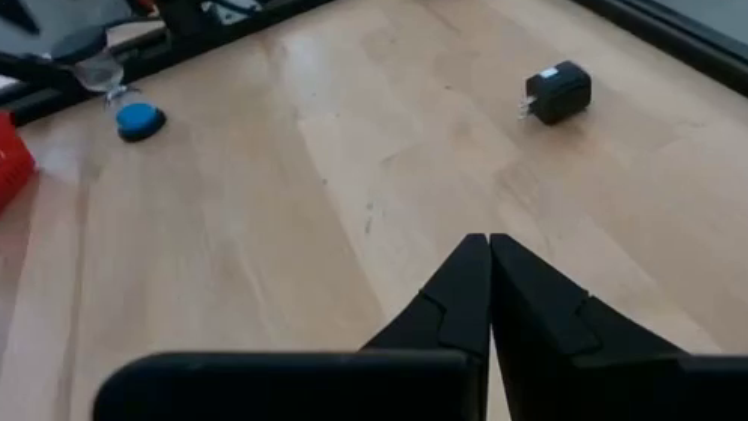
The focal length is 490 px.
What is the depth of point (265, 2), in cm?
60.3
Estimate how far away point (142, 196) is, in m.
0.409
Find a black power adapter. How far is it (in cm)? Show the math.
Position in the image: (559, 86)
Edges: (521, 110), (589, 77)
Apparent size = sqrt((589 - 521)^2 + (110 - 77)^2) = 76 px
True size: about 5.6 cm
Depth = focal length * true size / apparent size = 490 * 5.6 / 76 = 36.1 cm
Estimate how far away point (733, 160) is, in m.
0.316
